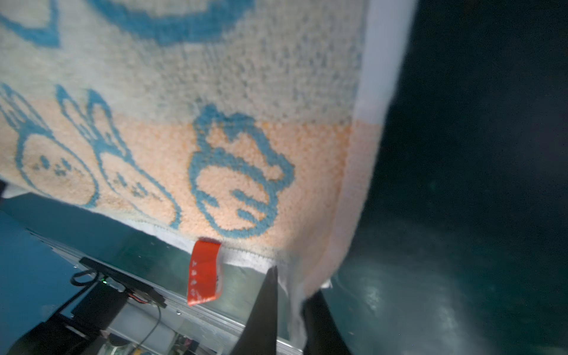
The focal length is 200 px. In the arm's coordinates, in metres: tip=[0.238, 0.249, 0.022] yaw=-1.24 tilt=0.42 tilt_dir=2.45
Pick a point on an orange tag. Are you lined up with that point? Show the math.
Orange tag: at (204, 284)
Where the gripper would land: (291, 256)
Offset right in the picture: about -0.040 m
Offset up in the picture: about -0.013 m
Picture right, in the arm's axes = (cos(yaw), sin(yaw)) = (cos(-1.24), sin(-1.24)) = (0.325, -0.946)
Picture up, in the arm's axes = (-sin(yaw), cos(yaw)) = (0.946, 0.325)
Move = offset right * picture right + offset up * picture up = -0.040 * (0.325, -0.946) + (-0.013) * (0.946, 0.325) = (-0.025, 0.034) m
Target = tip + move = (0.238, 0.249) + (-0.025, 0.034) = (0.213, 0.283) m
Length of the move = sqrt((-0.025)^2 + 0.034^2) = 0.042 m
Lined up (within 0.02 m)? 0.042 >= 0.02, so no
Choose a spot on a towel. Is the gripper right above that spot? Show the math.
Towel: at (194, 119)
Where the gripper would land: (291, 256)
Offset right in the picture: about -0.026 m
Offset up in the picture: about 0.073 m
Picture right, in the arm's axes = (cos(yaw), sin(yaw)) = (cos(-1.24), sin(-1.24)) = (0.325, -0.946)
Picture up, in the arm's axes = (-sin(yaw), cos(yaw)) = (0.946, 0.325)
Move = offset right * picture right + offset up * picture up = -0.026 * (0.325, -0.946) + 0.073 * (0.946, 0.325) = (0.061, 0.048) m
Target = tip + move = (0.238, 0.249) + (0.061, 0.048) = (0.299, 0.297) m
Length of the move = sqrt(0.061^2 + 0.048^2) = 0.078 m
Lined up (within 0.02 m)? 0.078 >= 0.02, so no
